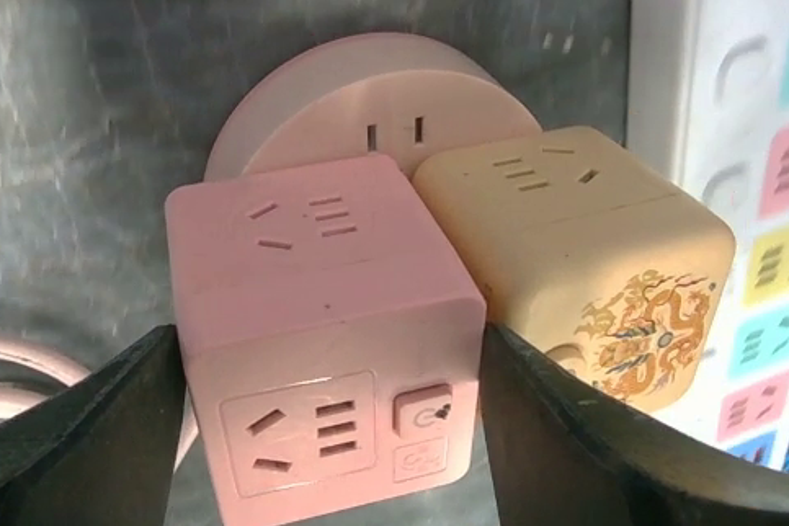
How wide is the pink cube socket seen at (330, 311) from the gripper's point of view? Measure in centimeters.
5.6
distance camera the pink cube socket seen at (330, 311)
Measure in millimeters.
128
